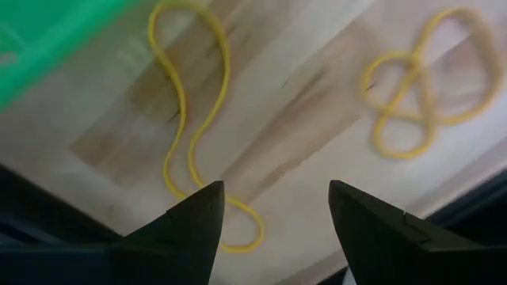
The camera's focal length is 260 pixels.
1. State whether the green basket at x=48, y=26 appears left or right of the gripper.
left
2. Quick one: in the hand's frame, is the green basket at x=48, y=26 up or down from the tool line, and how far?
65 mm up
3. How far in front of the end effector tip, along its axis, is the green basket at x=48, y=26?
15 mm
